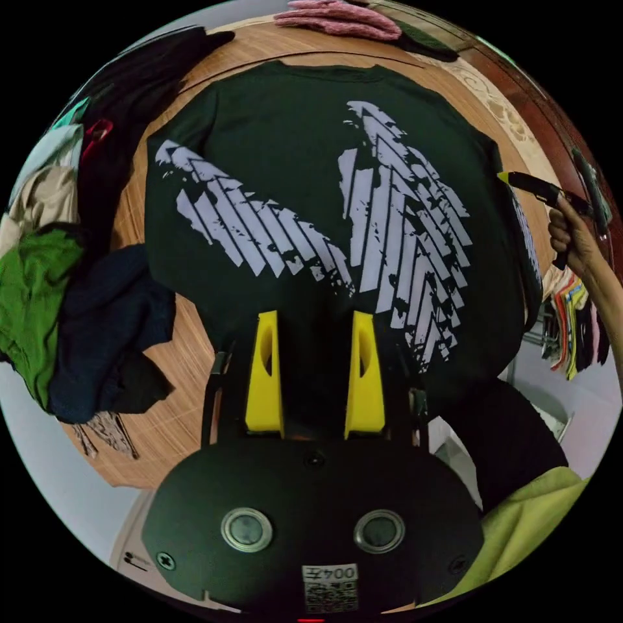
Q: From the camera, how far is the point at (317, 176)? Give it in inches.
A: Looks like 8.1 inches.
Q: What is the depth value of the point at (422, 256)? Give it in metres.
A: Looks like 0.238 metres.
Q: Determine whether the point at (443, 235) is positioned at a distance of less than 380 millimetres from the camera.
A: Yes
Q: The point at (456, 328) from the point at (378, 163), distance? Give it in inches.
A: About 11.8 inches.
